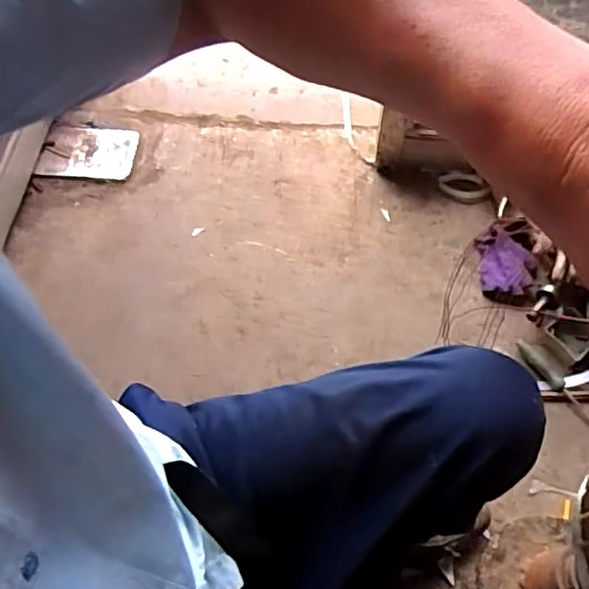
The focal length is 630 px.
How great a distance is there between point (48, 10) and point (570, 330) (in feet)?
3.196

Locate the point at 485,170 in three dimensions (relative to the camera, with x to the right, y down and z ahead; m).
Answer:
(0.071, -0.046, 0.234)

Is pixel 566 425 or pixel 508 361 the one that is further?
pixel 566 425

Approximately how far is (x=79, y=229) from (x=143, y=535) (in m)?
0.911

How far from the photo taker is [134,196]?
1223 mm

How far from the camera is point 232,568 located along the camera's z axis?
49.0 cm

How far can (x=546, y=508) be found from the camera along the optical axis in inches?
35.91

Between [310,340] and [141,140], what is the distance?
580mm

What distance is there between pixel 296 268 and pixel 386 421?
65.3 cm

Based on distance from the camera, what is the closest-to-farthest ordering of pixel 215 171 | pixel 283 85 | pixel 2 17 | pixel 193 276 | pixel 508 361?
pixel 2 17 < pixel 508 361 < pixel 193 276 < pixel 215 171 < pixel 283 85

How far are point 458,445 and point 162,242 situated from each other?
0.796 meters

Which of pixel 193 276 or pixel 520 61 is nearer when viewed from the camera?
pixel 520 61

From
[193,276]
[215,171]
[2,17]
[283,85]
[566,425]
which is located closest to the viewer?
[2,17]

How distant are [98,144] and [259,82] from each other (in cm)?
38.6

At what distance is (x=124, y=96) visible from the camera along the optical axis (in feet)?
4.401

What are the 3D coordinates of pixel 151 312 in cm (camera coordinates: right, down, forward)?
(-24.8, 3.1, 108.8)

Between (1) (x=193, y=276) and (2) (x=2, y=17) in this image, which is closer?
(2) (x=2, y=17)

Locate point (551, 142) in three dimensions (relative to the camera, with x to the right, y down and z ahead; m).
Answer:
(0.087, -0.051, 0.212)

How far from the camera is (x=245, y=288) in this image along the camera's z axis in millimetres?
1122

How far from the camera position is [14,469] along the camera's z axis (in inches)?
12.13

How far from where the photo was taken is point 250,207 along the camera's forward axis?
3.966ft

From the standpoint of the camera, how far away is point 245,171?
125.4 centimetres

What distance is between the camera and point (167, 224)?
118.9 centimetres
